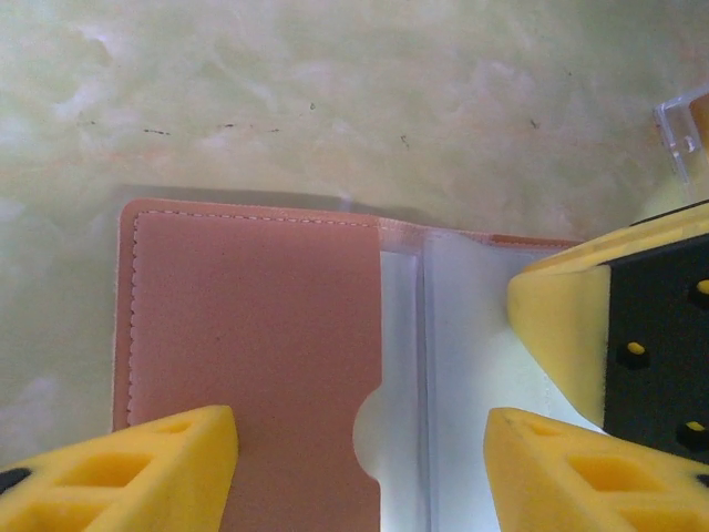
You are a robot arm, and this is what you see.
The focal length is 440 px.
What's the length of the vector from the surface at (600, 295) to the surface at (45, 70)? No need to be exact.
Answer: About 13 centimetres, straight-line.
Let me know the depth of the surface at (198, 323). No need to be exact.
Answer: It's 10 centimetres away.
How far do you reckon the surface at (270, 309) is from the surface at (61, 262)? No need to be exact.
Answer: Just about 5 centimetres.
